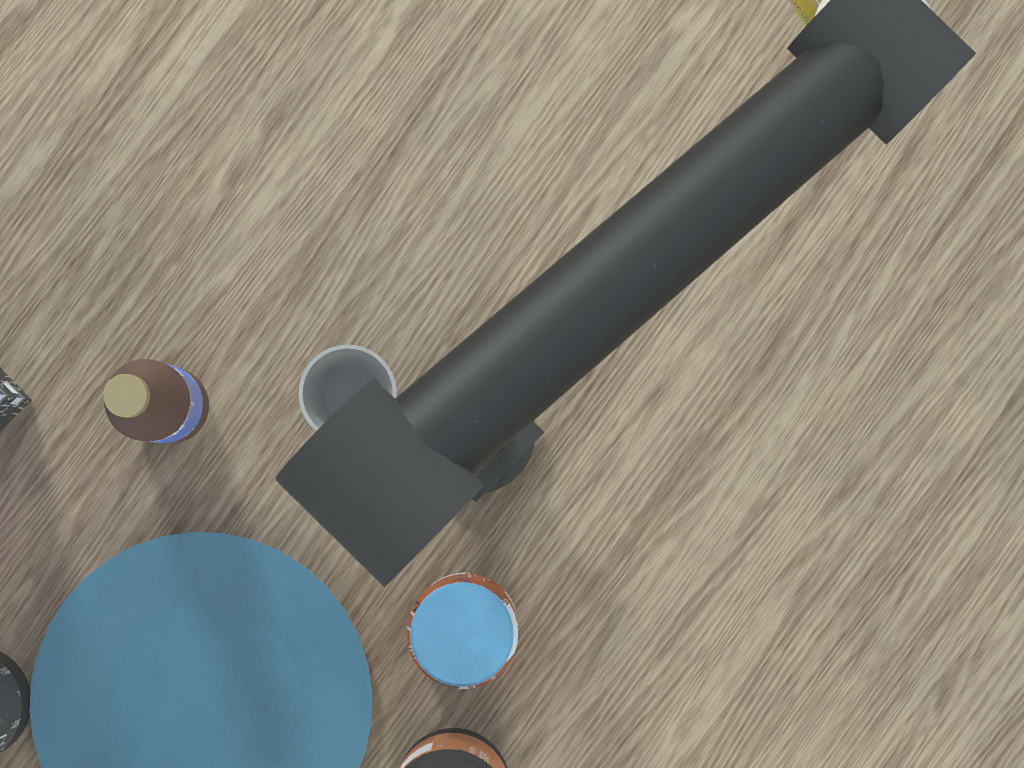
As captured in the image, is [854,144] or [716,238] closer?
[716,238]

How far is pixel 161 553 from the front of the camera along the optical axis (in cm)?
193.1

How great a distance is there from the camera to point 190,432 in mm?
1914

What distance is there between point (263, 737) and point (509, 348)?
2.467ft

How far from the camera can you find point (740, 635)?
1.945 m

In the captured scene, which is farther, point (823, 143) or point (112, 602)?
point (112, 602)

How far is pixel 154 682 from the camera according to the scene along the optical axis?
1940mm

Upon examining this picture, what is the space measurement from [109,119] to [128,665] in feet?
1.408

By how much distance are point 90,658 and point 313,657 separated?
174mm

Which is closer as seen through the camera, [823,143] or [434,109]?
[823,143]

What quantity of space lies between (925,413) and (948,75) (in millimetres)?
625

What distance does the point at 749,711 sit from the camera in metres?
1.943

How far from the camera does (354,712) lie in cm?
192.6

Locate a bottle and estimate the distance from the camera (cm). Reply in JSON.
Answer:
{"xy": [155, 402], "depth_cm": 176.4}

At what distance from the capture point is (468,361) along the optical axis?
50.03 inches

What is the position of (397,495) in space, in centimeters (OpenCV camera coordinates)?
(-5.7, 5.5, 123.1)

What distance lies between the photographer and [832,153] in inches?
53.74

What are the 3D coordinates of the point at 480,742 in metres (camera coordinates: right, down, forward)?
(-0.024, 0.272, 1.887)
